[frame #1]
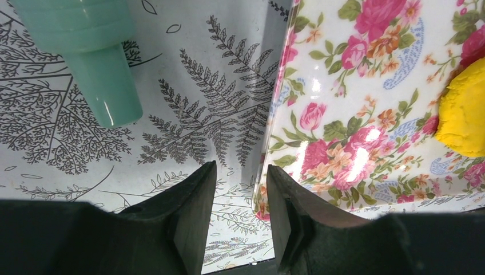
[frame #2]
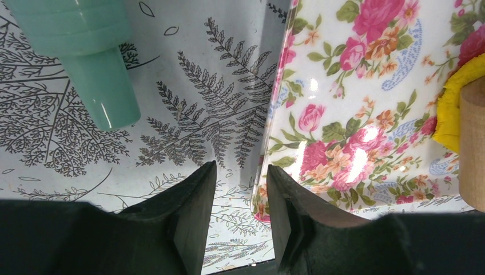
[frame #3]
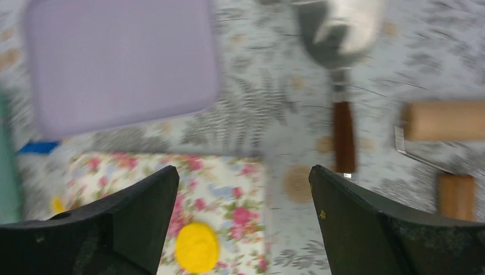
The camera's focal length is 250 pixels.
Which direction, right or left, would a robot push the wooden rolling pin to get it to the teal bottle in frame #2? left
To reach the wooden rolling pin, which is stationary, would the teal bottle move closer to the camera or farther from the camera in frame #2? farther
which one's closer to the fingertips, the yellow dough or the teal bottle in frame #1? teal bottle
